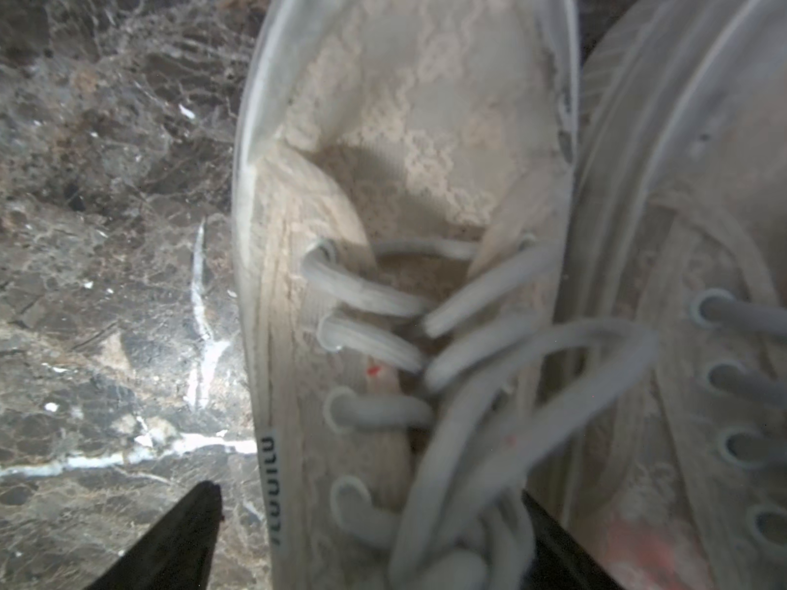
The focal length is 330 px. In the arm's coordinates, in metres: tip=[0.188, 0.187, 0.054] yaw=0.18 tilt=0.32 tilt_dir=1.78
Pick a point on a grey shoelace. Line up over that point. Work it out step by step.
Grey shoelace: at (731, 379)
Where the gripper would land: (357, 413)
Error right in the picture ≈ 0.088 m
Error up in the picture ≈ 0.036 m
Picture right, in the arm's axes = (cos(yaw), sin(yaw)) = (cos(0.18), sin(0.18)) = (0.984, 0.179)
Picture up, in the arm's axes = (-sin(yaw), cos(yaw)) = (-0.179, 0.984)
Move = error right * picture right + error up * picture up = 0.088 * (0.984, 0.179) + 0.036 * (-0.179, 0.984) = (0.080, 0.051) m
Target = tip + move = (0.188, 0.187) + (0.080, 0.051) = (0.268, 0.238) m
Length of the move = sqrt(0.080^2 + 0.051^2) = 0.095 m
Lined up before moving (within 0.02 m)? 0.095 >= 0.02, so no
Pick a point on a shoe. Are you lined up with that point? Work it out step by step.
Shoe: at (406, 144)
Where the gripper would land: (357, 413)
Error right in the picture ≈ 0.013 m
Error up in the picture ≈ 0.089 m
Picture right, in the arm's axes = (cos(yaw), sin(yaw)) = (cos(0.18), sin(0.18)) = (0.984, 0.179)
Picture up, in the arm's axes = (-sin(yaw), cos(yaw)) = (-0.179, 0.984)
Move = error right * picture right + error up * picture up = 0.013 * (0.984, 0.179) + 0.089 * (-0.179, 0.984) = (-0.003, 0.090) m
Target = tip + move = (0.188, 0.187) + (-0.003, 0.090) = (0.185, 0.277) m
Length of the move = sqrt((-0.003)^2 + 0.090^2) = 0.090 m
Lined up (within 0.02 m)? 0.090 >= 0.02, so no
